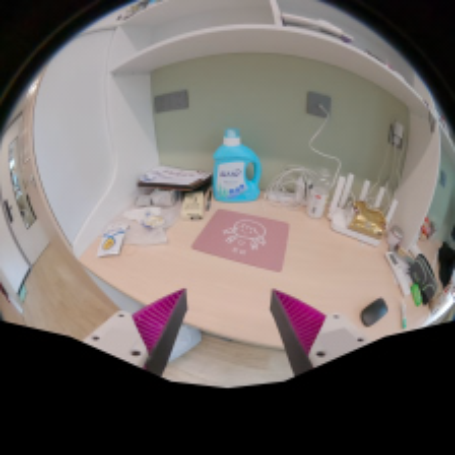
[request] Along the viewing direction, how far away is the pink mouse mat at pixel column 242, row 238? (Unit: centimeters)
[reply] ~53.5 cm
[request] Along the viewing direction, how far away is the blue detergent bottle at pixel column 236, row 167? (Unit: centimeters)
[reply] ~59.8 cm
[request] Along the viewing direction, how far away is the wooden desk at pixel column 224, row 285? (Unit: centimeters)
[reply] ~41.1 cm
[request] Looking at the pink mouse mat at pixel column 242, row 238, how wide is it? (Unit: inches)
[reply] ~10.4 in
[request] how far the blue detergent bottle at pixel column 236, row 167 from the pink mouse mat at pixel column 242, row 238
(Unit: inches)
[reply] ~9.9 in
